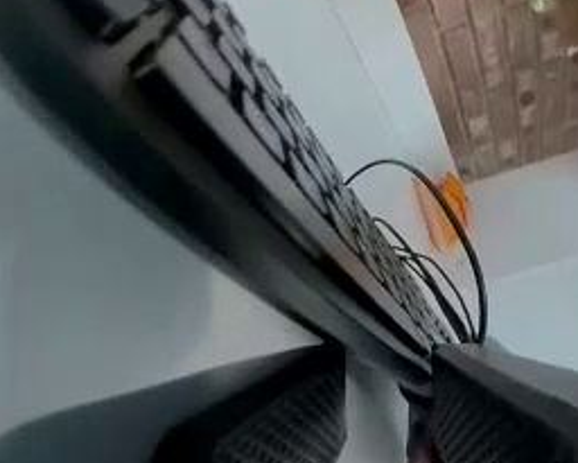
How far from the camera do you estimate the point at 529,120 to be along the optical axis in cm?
62.8

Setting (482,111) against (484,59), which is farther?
(482,111)

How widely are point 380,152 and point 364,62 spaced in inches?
5.91

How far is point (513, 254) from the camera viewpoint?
0.585 metres

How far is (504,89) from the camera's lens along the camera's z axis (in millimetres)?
568

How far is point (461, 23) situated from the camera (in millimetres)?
471

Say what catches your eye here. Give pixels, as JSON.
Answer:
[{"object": "thin black cable", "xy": [477, 272]}]

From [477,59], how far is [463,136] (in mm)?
212

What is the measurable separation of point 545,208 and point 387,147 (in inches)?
15.82

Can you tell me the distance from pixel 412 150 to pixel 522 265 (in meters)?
0.324

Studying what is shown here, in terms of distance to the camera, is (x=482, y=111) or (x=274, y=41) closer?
(x=274, y=41)

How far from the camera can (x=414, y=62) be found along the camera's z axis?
1.505ft

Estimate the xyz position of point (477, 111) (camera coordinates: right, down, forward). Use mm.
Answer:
(403, -262, 633)

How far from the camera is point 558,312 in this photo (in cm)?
49.9

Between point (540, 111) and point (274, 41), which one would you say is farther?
point (540, 111)

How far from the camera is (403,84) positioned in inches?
19.41

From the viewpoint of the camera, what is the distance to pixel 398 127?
22.41 inches

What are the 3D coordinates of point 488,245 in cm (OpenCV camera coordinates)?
(40.6, 3.8, 62.4)
